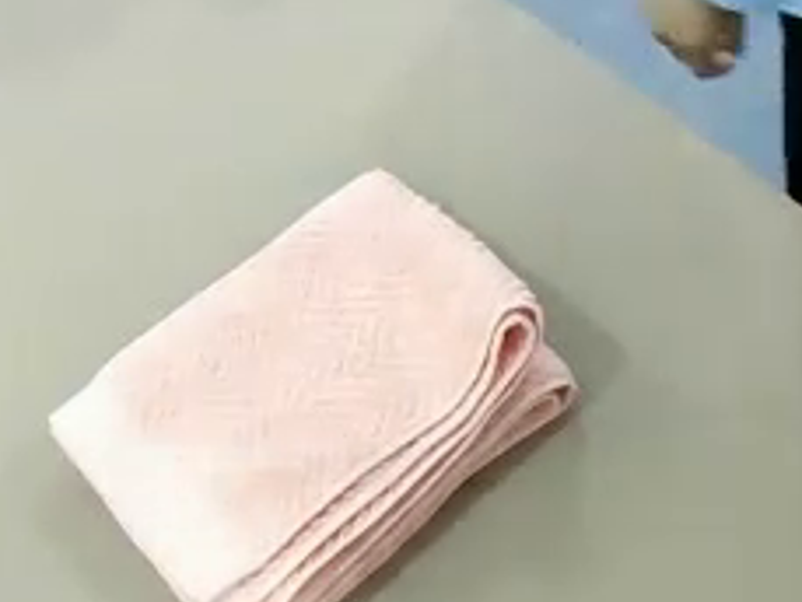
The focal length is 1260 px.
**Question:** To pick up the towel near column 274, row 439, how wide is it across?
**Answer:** Roughly 24.7 cm

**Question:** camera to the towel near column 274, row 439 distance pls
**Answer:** Roughly 67.2 cm

